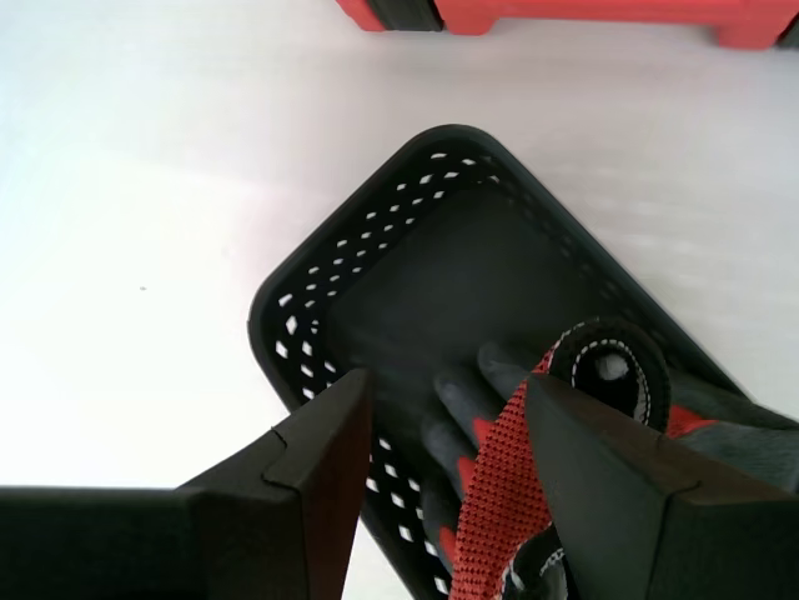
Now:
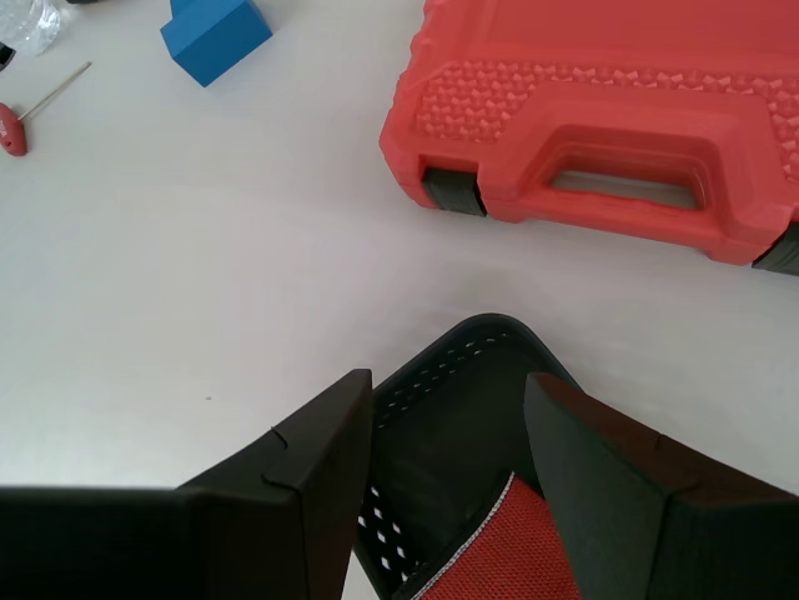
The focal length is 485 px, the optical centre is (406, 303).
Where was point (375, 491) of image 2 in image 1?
[330, 368]
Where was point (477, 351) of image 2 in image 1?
[439, 193]
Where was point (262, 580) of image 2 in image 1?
on the gripper
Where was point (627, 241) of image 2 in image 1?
[620, 38]
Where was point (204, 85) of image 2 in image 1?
out of view
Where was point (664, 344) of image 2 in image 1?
[668, 161]
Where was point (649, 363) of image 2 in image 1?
[650, 186]
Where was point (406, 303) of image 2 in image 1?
[354, 151]
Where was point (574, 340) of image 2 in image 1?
[557, 170]
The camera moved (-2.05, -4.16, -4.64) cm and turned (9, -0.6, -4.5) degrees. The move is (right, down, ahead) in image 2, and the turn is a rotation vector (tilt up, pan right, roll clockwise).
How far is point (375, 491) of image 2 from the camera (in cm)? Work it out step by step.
Match in image 1: (330, 368)
Lens distortion: small
Corrected for the turn = (330, 368) rotated by (-9, 0.6, 4.5) degrees = (325, 441)
Shift in x = 325 - 375 = -50 px
Pixels from centre = 325 - 406 = -81 px
Depth = (focal length * move right - pixels from centre * move ahead) / shift = (485 * (-2.05) - (-81) * (-4.64)) / (-50) = (-994.25 - 375.84) / (-50) = -1370.09 / (-50) = 27.4 cm
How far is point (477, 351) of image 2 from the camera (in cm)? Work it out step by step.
Match in image 1: (439, 193)
Lens distortion: small
Corrected for the turn = (439, 193) rotated by (-9, 0.6, 4.5) degrees = (449, 274)
Shift in y = 274 - 351 = -77 px
Pixels from centre = 274 - 303 = -29 px
Depth = (focal length * move down - pixels from centre * move ahead) / shift = (485 * (-4.16) - (-29) * (-4.64)) / (-77) = (-2017.6 - 134.56) / (-77) = -2152.16 / (-77) = 28.0 cm
